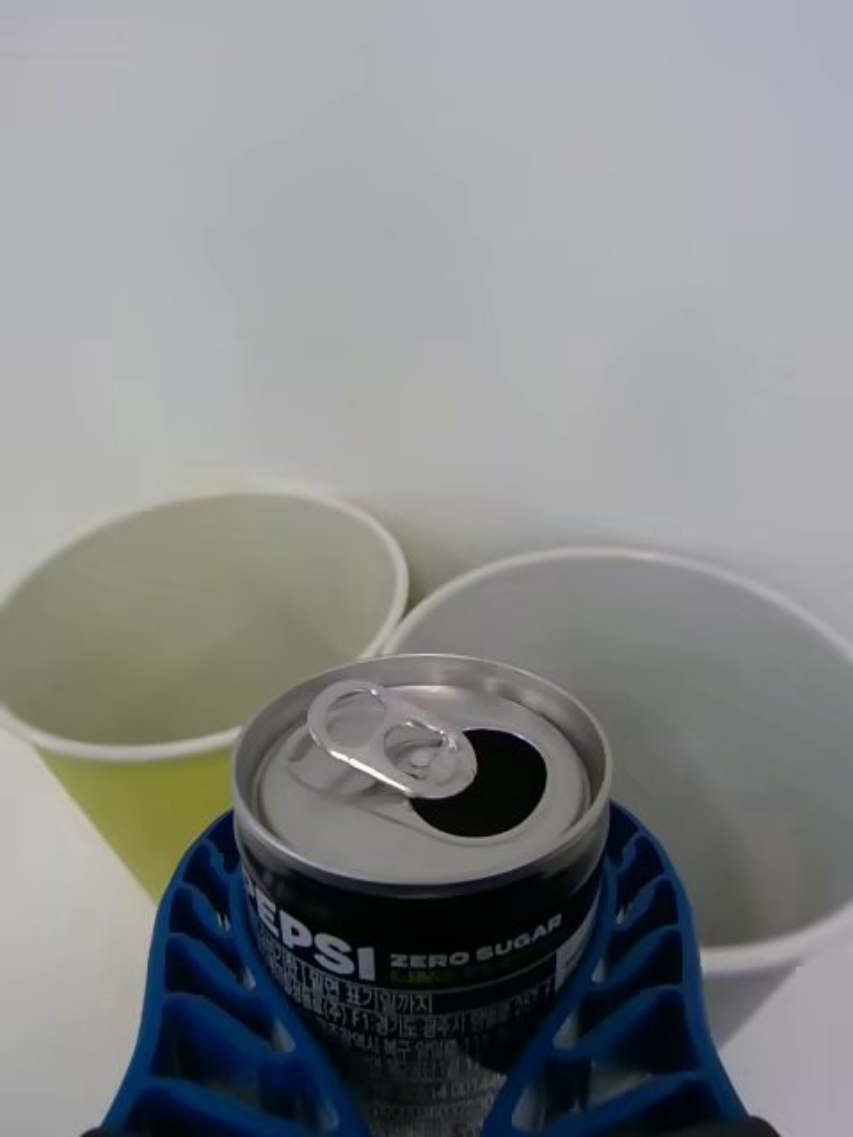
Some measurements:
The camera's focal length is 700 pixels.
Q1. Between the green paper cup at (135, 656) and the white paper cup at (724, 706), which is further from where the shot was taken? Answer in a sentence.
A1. Of the white paper cup at (724, 706) and the green paper cup at (135, 656), the more distant from the viewpoint is the green paper cup.

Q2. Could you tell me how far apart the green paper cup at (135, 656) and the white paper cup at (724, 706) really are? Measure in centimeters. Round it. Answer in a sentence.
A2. The Euclidean distance from the green paper cup at (135, 656) to the white paper cup at (724, 706) measures 33 cm.

